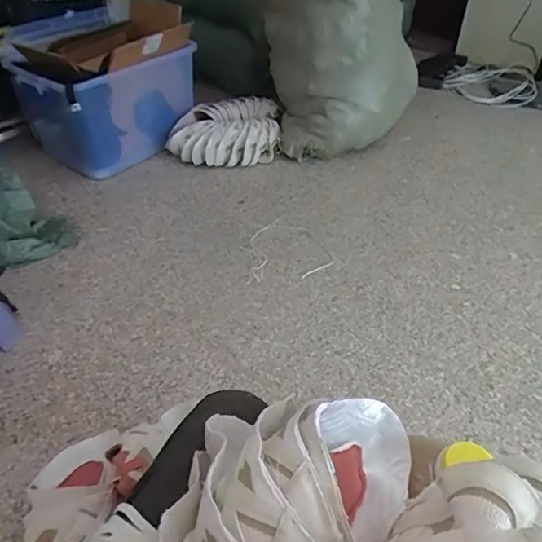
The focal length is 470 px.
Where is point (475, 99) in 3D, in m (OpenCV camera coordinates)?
(0.885, -0.744, 2.053)

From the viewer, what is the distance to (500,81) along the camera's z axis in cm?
209.7

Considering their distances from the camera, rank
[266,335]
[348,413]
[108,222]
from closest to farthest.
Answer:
[348,413], [266,335], [108,222]

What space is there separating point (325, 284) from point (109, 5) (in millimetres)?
1136

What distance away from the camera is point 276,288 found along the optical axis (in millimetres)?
1283

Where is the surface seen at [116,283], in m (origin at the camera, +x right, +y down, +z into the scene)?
(-0.420, 0.033, 1.293)

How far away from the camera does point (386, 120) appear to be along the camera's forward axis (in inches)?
67.36

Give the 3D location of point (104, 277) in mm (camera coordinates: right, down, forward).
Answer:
(-456, 18, 1300)

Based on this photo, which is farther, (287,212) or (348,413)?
(287,212)

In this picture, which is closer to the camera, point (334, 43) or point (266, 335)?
point (266, 335)

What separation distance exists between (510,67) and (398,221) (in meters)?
1.21

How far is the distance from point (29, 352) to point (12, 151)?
0.94 m

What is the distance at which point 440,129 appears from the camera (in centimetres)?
188.4

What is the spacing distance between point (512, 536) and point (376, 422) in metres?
0.20

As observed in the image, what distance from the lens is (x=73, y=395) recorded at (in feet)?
3.40

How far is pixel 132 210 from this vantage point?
1.50 m

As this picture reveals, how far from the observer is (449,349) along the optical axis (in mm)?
1131

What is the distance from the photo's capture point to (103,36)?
156.7 cm

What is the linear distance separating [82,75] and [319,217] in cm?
85.8

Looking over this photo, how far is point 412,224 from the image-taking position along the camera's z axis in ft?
4.82

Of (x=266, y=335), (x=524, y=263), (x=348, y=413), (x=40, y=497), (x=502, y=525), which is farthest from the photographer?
(x=524, y=263)

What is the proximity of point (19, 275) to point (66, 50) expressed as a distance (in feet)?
2.32
